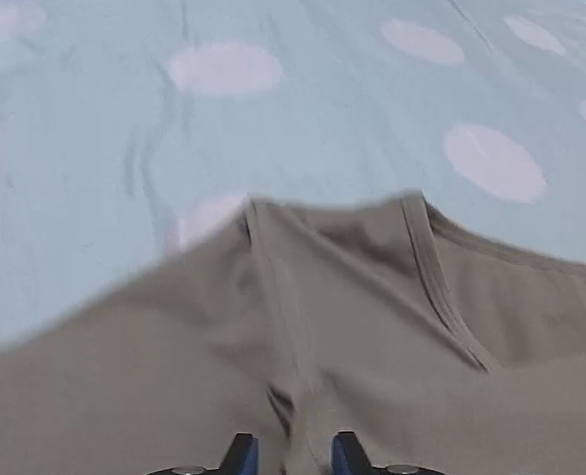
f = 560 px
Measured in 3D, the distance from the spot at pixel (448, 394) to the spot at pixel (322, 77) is 23 cm.
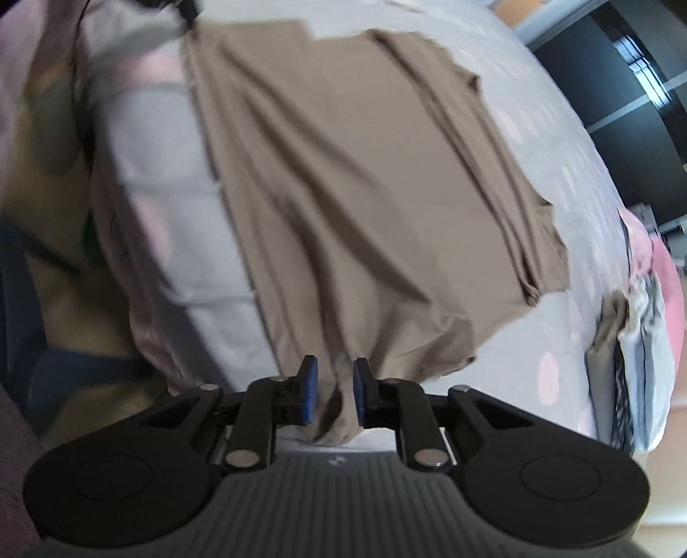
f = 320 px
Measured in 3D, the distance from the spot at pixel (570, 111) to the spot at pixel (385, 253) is 148 cm.
